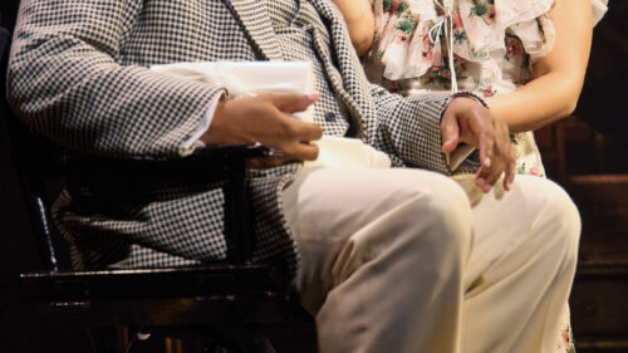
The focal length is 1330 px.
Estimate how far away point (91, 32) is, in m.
1.758
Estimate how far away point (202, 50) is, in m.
1.844
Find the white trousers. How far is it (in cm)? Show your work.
Position in the image: (431, 263)
Edges: (298, 245), (572, 278)
Apparent span = sqrt((572 - 298)**2 + (278 - 245)**2) = 276 px
Actual span ~ 35.0 cm
Distance = focal length * actual span / apparent span = 1330 * 35.0 / 276 = 168.7 cm
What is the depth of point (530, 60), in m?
2.364
